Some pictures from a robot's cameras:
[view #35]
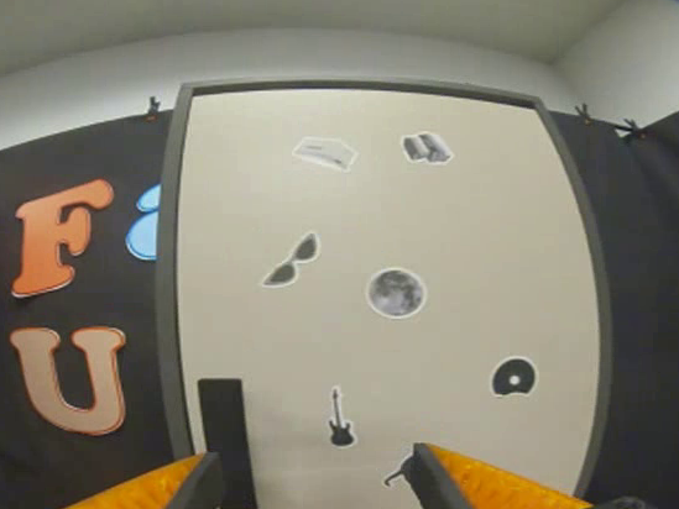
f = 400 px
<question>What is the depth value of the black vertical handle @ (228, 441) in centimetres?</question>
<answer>29.0 cm</answer>
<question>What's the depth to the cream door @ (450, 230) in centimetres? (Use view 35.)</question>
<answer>35.8 cm</answer>
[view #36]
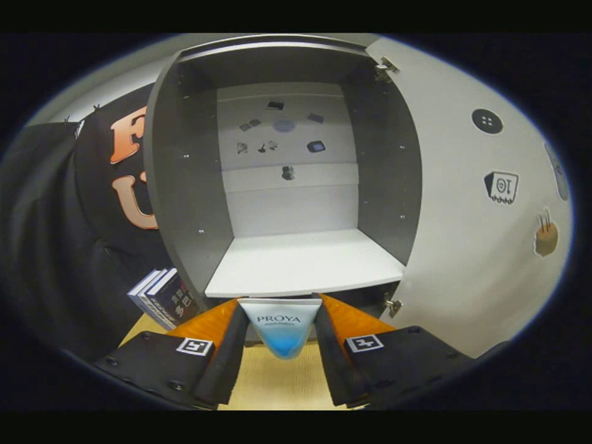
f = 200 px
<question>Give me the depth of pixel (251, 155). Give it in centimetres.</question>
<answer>51.4 cm</answer>
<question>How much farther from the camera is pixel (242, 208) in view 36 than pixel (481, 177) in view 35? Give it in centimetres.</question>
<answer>17.9 cm</answer>
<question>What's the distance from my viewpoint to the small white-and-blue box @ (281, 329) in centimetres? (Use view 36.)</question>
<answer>12.8 cm</answer>
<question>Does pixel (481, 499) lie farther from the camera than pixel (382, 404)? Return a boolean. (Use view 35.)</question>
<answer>False</answer>
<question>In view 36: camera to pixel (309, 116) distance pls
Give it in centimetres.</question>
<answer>48.9 cm</answer>
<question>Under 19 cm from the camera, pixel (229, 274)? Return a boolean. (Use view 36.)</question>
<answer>False</answer>
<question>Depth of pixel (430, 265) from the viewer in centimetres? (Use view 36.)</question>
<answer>26.3 cm</answer>
